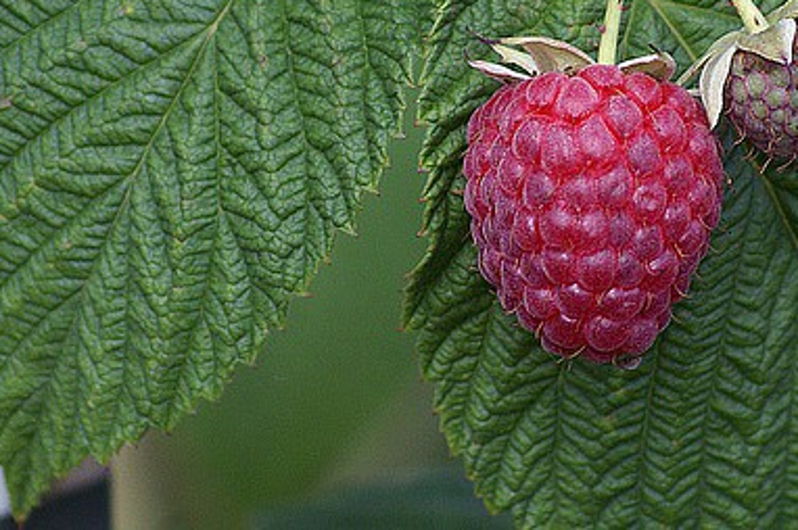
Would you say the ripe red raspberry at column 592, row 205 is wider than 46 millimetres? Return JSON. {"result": false}
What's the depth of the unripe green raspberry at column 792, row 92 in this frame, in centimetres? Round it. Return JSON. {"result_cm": 17}
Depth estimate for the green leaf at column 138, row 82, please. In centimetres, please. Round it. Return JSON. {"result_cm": 18}
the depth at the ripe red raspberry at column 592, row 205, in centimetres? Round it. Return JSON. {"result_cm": 17}
